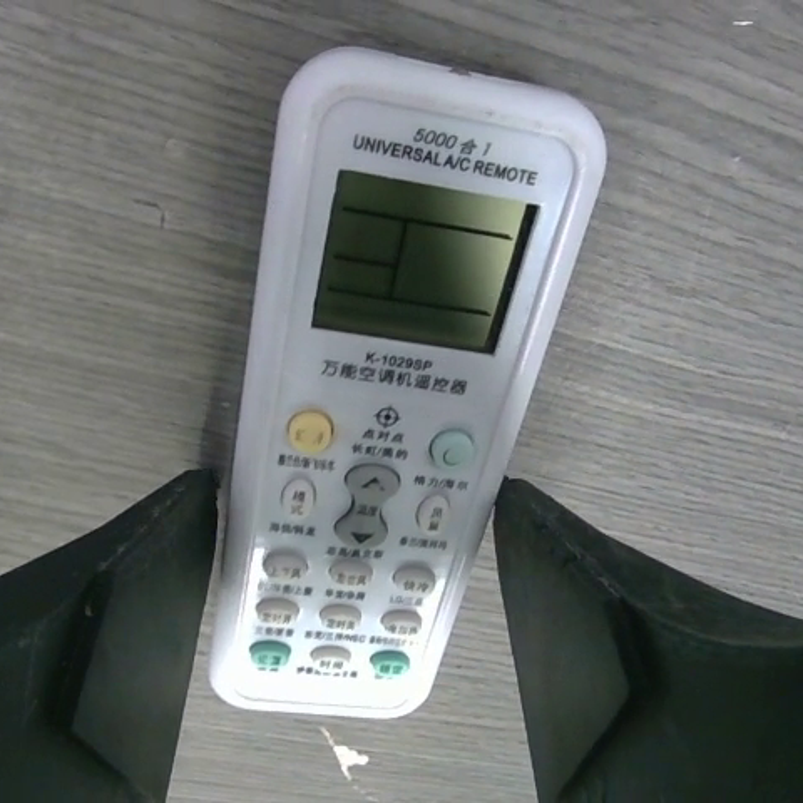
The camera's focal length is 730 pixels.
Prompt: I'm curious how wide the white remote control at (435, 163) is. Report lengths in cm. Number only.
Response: 4.8

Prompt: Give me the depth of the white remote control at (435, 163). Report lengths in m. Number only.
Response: 0.105

